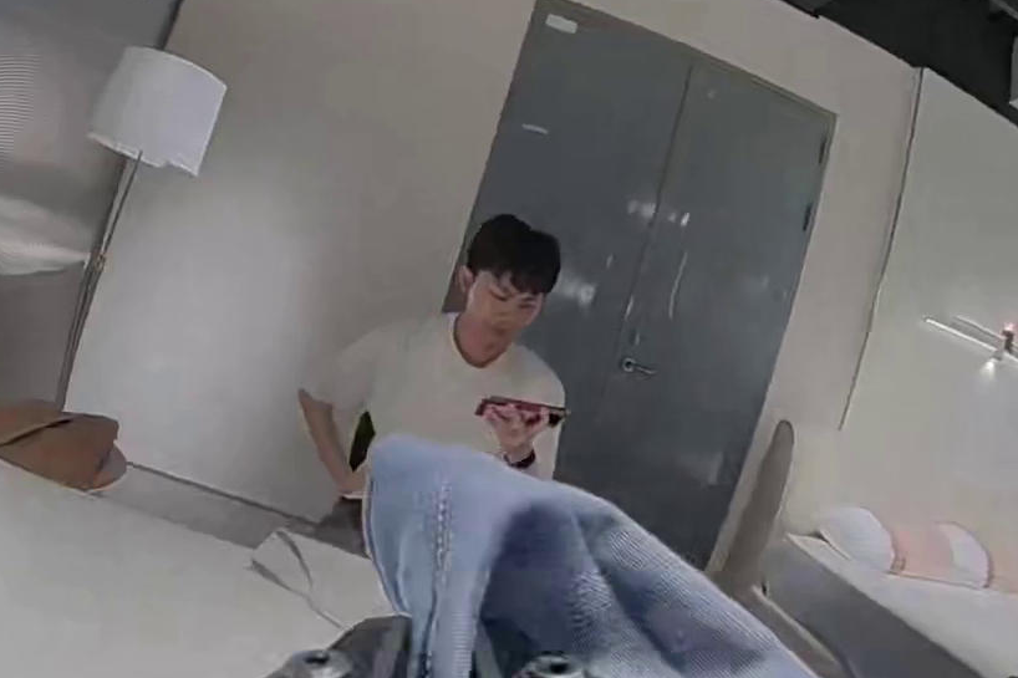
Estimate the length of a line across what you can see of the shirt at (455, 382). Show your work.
Real span ≈ 57.4 cm
Edges: (315, 369), (563, 392)
Span in the image = √((563 − 315)² + (392 − 369)²) = 249 px
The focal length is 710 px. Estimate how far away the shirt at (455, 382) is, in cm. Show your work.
Distance from the camera = focal length × real span / span in the image = 710 × 57.4 / 249 = 163.7 cm
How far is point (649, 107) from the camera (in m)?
2.75
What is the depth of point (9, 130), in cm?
168.4
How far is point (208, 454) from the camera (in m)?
2.63
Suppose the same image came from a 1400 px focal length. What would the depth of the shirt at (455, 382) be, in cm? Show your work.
Distance from the camera = focal length × real span / span in the image = 1400 × 57.4 / 249 = 322.7 cm
